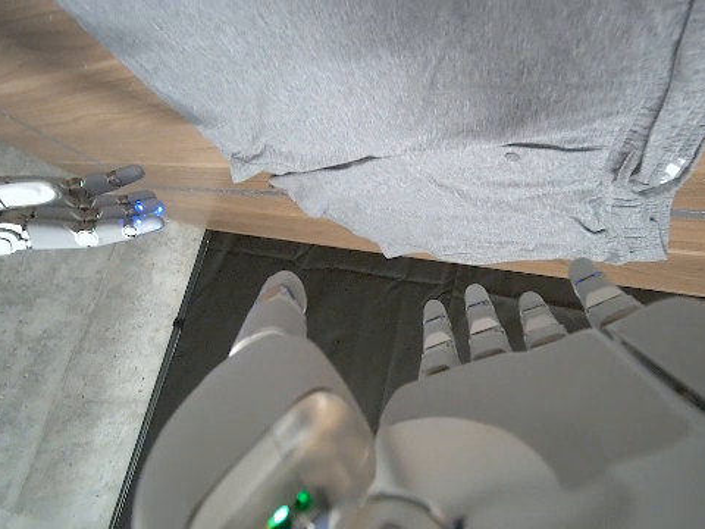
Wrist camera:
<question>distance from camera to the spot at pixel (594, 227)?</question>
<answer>0.317 metres.</answer>
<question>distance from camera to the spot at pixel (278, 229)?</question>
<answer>0.816 metres.</answer>
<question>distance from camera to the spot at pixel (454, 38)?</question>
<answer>0.201 metres.</answer>
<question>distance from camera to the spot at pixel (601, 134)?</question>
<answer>0.201 metres.</answer>
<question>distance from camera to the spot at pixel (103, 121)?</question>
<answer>0.518 metres.</answer>
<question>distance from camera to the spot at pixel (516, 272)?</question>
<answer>0.581 metres.</answer>
